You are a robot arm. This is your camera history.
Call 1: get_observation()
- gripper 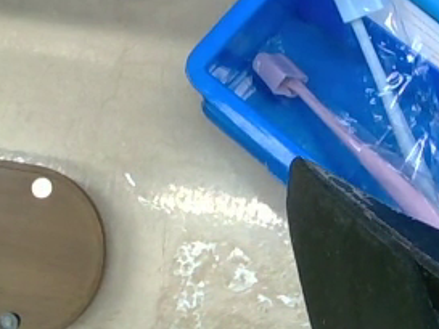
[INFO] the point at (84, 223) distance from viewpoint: 0.357 m
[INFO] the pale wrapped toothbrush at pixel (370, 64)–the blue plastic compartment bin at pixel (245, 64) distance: 0.076 m
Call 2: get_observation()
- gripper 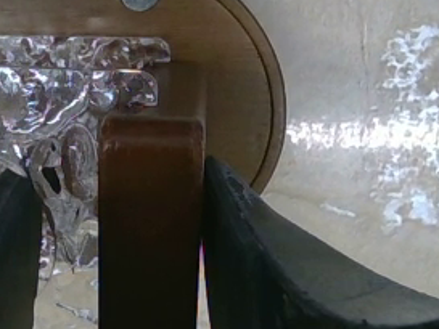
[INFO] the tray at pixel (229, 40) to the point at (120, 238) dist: 0.088 m
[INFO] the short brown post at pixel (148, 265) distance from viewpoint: 0.122 m
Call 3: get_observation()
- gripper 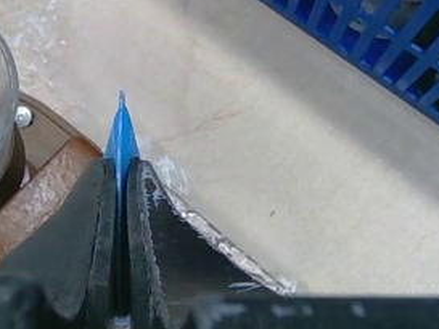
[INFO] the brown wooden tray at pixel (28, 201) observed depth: 0.228 m
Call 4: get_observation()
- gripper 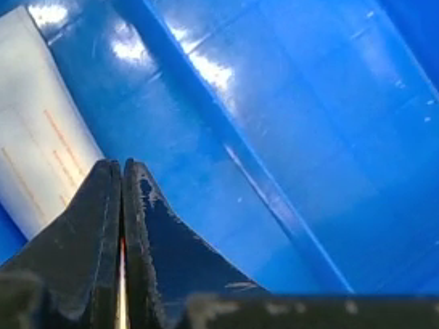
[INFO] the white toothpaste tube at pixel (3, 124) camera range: 0.211 m
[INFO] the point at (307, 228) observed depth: 0.251 m
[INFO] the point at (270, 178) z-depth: 0.245 m
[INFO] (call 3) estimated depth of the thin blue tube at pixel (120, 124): 0.139 m
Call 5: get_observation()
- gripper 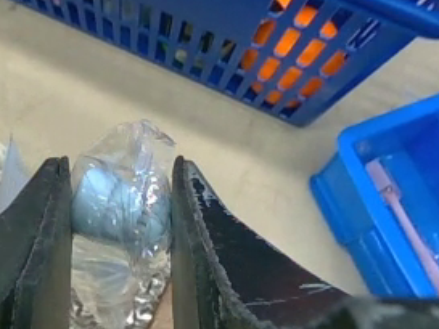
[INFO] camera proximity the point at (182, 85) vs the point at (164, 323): The point at (164, 323)
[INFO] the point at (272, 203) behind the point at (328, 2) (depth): 0.148 m
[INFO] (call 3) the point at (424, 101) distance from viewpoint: 0.361 m
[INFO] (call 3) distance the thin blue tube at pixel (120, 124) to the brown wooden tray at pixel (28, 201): 0.104 m
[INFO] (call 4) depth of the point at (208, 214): 0.251 m
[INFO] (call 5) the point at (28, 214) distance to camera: 0.103 m
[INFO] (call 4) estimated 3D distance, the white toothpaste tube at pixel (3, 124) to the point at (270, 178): 0.101 m
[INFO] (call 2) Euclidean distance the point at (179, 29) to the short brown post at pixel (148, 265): 0.087 m
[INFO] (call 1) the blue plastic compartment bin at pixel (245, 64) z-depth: 0.381 m
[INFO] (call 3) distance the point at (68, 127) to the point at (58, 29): 0.081 m
